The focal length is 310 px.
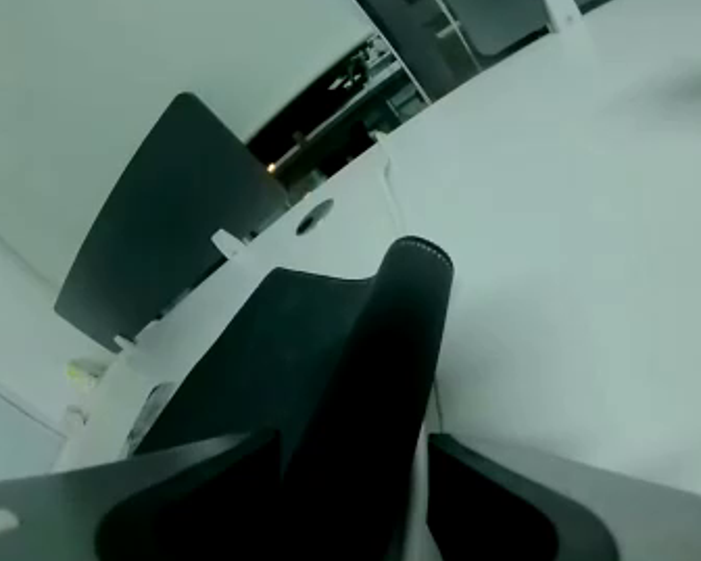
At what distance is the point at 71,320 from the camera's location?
2.415 feet

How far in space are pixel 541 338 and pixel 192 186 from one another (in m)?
0.54

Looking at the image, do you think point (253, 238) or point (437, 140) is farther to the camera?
point (253, 238)

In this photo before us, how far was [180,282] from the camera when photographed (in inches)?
24.76

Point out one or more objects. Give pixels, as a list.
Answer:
- white desk (670, 274)

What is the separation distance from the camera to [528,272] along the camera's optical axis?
0.467ft

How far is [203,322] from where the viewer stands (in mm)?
439

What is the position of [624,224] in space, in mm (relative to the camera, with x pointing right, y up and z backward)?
(127, 27, -118)

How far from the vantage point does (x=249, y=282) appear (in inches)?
16.25

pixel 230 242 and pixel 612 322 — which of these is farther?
pixel 230 242

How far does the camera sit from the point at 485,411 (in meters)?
0.12

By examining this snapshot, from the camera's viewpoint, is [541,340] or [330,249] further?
[330,249]

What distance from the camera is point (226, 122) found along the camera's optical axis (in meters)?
0.58

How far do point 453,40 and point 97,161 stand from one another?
2.788 ft

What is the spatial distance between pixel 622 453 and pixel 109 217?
2.425ft

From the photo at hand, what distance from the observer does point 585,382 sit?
9.5 centimetres

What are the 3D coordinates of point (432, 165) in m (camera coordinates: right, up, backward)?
(0.078, 0.110, -0.286)

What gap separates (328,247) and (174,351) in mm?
324
